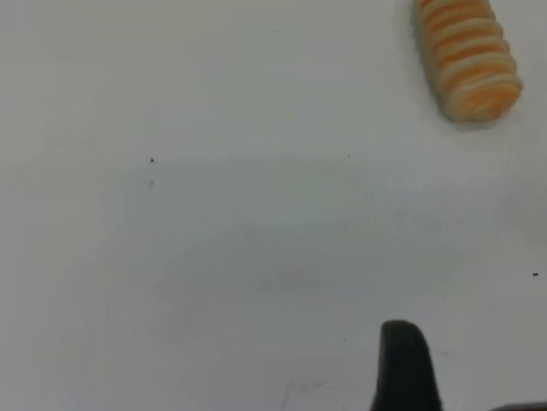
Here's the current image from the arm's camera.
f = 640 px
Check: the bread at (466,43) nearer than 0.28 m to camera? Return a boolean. False
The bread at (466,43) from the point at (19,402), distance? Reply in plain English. Straight-line distance, the bread at (466,43) to the point at (19,402): 0.411 m.
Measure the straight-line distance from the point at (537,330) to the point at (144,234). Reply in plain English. The point at (537,330) and the point at (144,234) sit about 0.284 m from each other.
